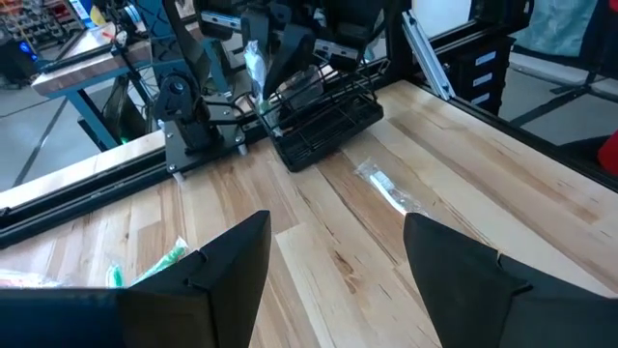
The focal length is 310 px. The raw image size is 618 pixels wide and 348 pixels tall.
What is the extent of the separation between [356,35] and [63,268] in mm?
454

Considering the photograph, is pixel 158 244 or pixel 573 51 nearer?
pixel 158 244

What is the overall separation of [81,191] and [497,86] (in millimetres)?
792

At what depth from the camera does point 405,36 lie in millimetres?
499

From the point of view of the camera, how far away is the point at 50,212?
18.27 inches

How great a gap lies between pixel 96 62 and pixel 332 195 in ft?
4.48

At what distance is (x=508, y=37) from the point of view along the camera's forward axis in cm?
58.3

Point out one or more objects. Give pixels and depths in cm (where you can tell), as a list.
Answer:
- brush (257, 67): 30.0 cm
- black wire-mesh holder (323, 115)

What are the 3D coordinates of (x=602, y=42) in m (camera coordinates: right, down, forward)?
(1.566, -0.725, 1.667)

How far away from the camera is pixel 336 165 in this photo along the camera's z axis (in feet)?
1.40

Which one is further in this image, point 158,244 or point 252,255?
point 158,244

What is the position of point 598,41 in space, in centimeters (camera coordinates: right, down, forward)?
(155.5, -73.5, 167.7)

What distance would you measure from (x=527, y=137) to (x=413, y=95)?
0.611 ft

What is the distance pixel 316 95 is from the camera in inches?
16.86

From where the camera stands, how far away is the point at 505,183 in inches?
13.26

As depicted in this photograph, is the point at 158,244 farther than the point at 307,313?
Yes

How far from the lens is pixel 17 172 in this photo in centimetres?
259.3

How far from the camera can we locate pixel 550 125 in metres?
1.62
